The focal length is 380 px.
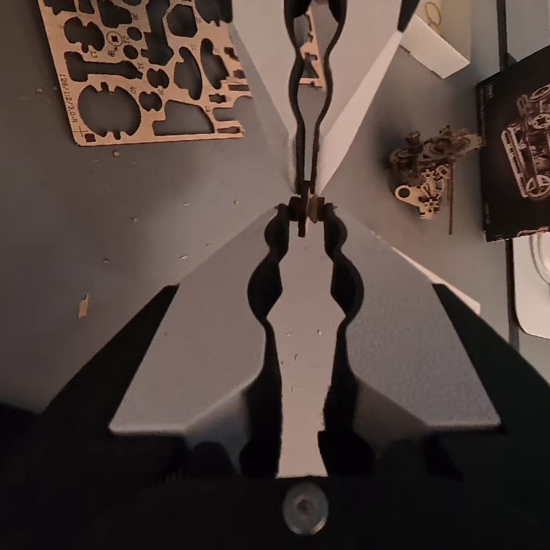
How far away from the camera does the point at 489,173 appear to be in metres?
0.401

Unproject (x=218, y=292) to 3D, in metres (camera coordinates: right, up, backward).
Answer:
(-0.013, -0.004, -0.095)

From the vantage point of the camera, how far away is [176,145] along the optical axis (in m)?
0.228

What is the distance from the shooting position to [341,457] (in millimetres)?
255

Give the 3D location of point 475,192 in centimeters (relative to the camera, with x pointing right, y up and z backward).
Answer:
(22.6, 9.4, -40.1)

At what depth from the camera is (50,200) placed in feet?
0.635

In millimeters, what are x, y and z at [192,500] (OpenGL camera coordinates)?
(-10, -30, -55)

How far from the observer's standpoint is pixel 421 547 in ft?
0.158

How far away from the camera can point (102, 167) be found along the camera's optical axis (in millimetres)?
207

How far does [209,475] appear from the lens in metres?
0.061

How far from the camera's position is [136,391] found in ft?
0.244

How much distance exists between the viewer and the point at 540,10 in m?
0.573
